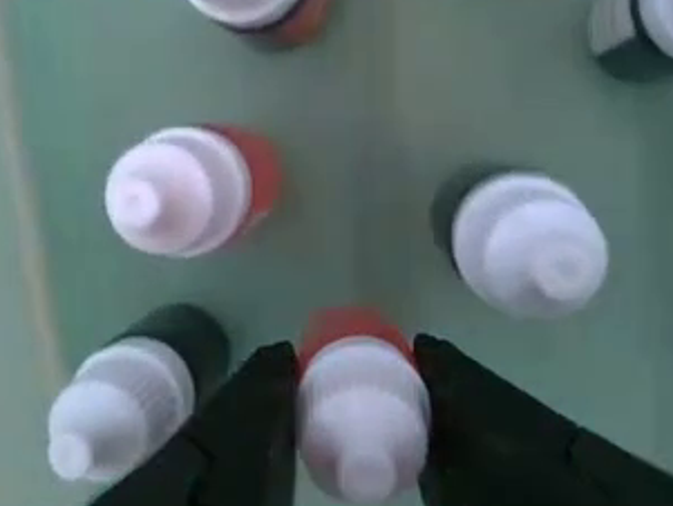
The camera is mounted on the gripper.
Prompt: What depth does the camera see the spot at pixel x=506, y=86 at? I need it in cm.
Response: About 12.0 centimeters.

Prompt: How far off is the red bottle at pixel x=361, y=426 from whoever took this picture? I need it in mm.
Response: Its depth is about 80 millimeters.

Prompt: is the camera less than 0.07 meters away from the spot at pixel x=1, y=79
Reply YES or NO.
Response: NO

